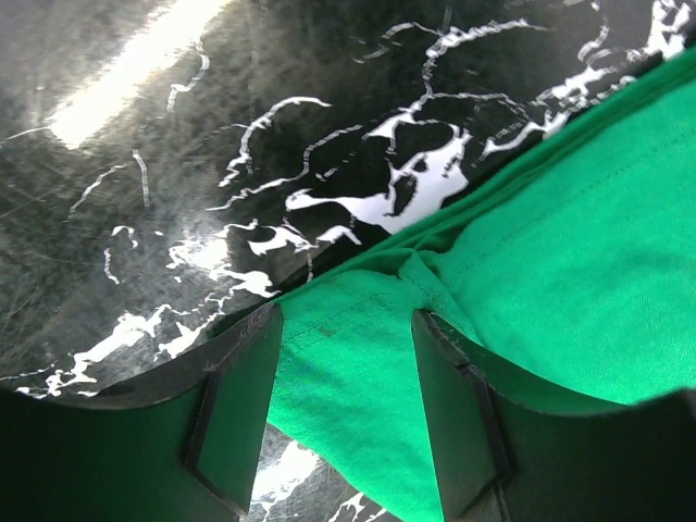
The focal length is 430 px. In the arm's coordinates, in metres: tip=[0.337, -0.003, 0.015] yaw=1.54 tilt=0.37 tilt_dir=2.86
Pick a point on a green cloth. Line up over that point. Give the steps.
Green cloth: pixel (561, 265)
Spot straight below the gripper: (343, 314)
Offset right in the picture ≈ 0.075 m
Offset up in the picture ≈ 0.018 m
Picture right, in the arm's axes = (cos(yaw), sin(yaw)) = (cos(1.54), sin(1.54)) = (0.031, 1.000)
Picture up, in the arm's axes = (-sin(yaw), cos(yaw)) = (-1.000, 0.031)
Move = offset right × picture right + offset up × picture up = 0.075 × (0.031, 1.000) + 0.018 × (-1.000, 0.031) = (-0.016, 0.076) m
Goal = tip + move = (0.337, -0.003) + (-0.016, 0.076) = (0.321, 0.073) m
Distance to move = √((-0.016)² + 0.076²) = 0.078 m
Lined up before moving (within 0.02 m)? 0.078 ≥ 0.02, so no
